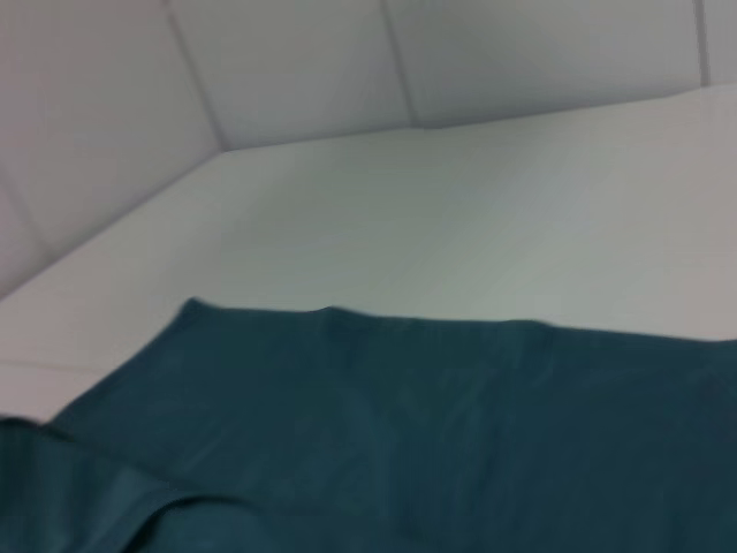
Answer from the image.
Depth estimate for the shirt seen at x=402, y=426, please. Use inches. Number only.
18.1
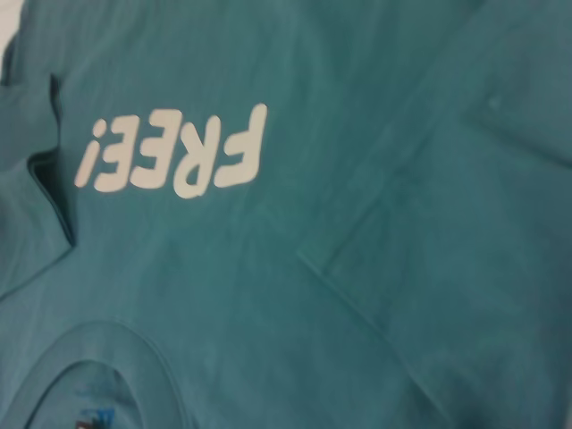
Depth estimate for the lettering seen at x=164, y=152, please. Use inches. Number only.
13.8
